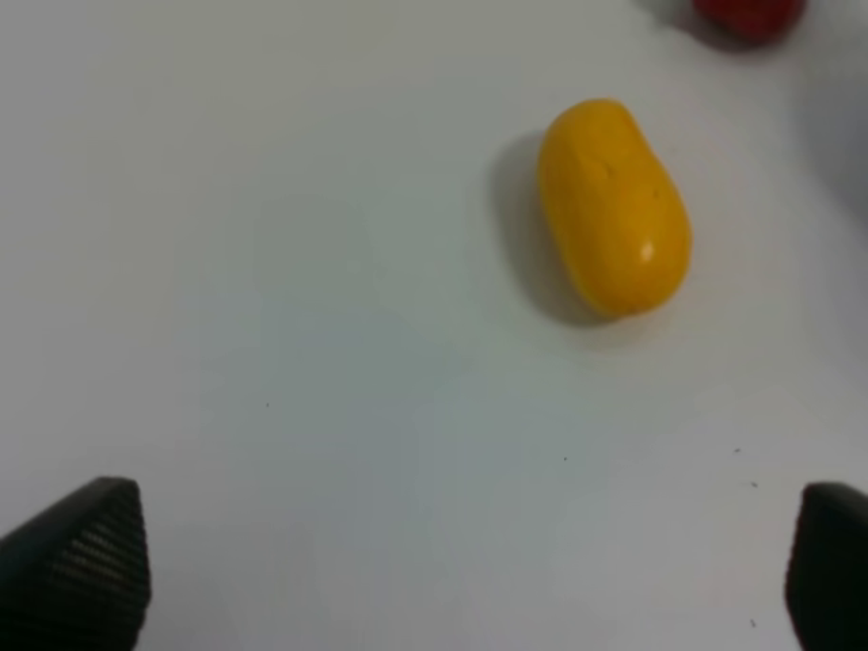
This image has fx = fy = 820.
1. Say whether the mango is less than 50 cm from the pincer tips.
Yes.
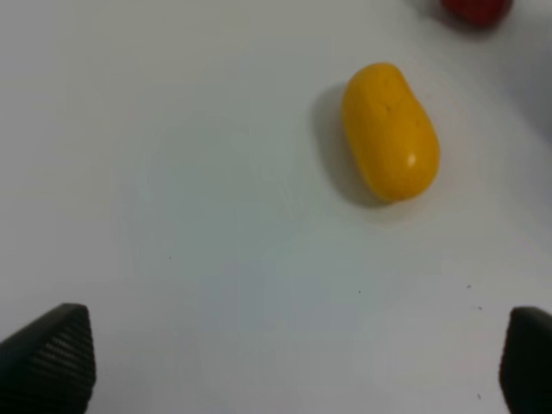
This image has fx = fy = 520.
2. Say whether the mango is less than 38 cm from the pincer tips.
Yes.
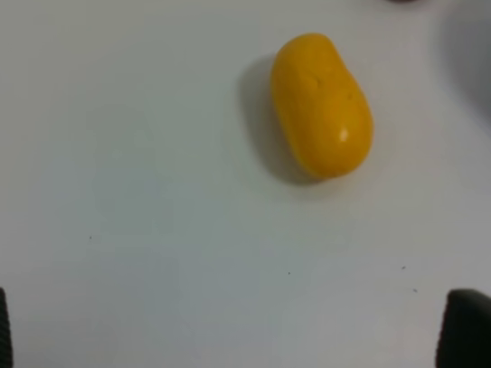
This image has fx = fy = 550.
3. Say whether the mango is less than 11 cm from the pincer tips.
No.
